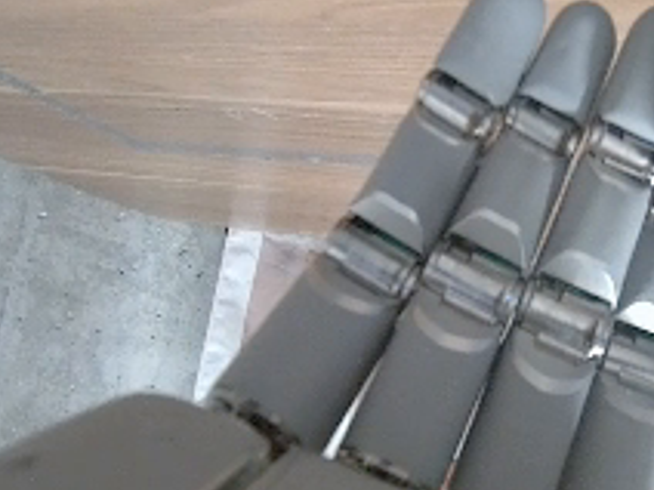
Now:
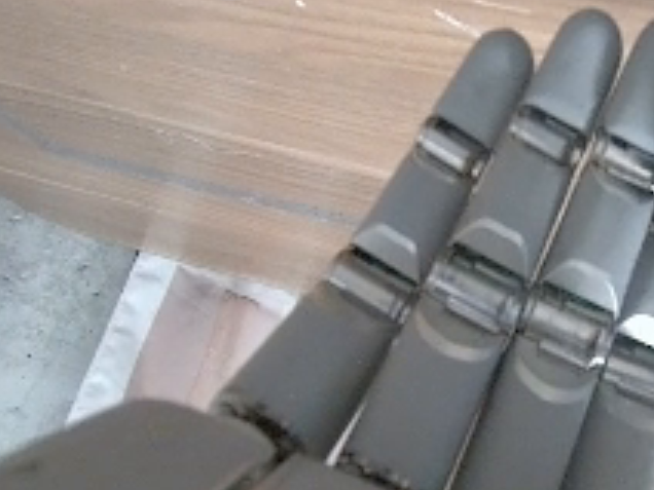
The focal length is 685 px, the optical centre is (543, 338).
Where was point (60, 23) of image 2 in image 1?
[131, 30]
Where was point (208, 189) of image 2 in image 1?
[277, 154]
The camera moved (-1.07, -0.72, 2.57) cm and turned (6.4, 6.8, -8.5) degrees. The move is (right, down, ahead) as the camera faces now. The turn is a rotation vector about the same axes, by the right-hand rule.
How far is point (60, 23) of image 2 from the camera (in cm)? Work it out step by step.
Match in image 1: (131, 30)
Lens distortion: small, but non-square pixels can throw off triangulation
Depth ≈ 23.3 cm
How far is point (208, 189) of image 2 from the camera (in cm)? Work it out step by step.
Match in image 1: (277, 154)
Lens distortion: small, but non-square pixels can throw off triangulation
Depth ≈ 33.1 cm
